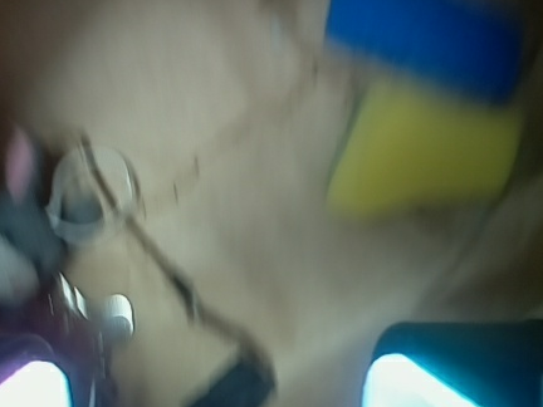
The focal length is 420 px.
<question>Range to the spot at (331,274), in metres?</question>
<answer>0.186 metres</answer>
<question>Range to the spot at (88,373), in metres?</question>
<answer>0.189 metres</answer>
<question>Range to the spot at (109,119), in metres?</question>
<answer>0.175 metres</answer>
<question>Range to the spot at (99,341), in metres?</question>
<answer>0.187 metres</answer>
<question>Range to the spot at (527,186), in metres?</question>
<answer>0.162 metres</answer>
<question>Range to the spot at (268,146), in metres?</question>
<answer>0.179 metres</answer>
